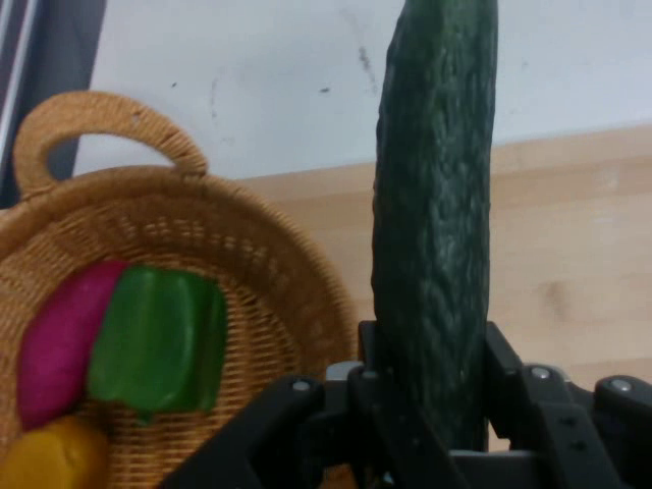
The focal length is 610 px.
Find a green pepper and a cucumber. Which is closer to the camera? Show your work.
Green pepper: pixel (157, 346), depth ≈ 31.6 cm
Cucumber: pixel (436, 233), depth ≈ 15.0 cm
Comparison: 15.0 < 31.6
Answer: cucumber
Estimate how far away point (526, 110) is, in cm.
39.5
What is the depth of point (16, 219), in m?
0.346
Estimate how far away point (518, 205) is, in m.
0.377
